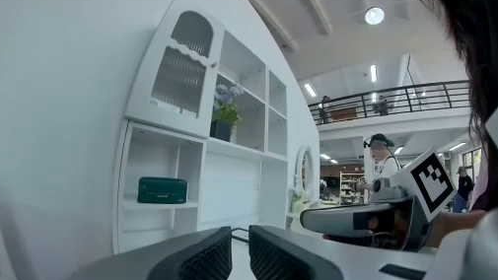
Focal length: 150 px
- Longest side of the pack — how long? Report lengths in cm. Just the number.
= 15.6
- How far away does the pack sit from the point where this was shot? Report lengths in cm. Just the number.
= 44.5
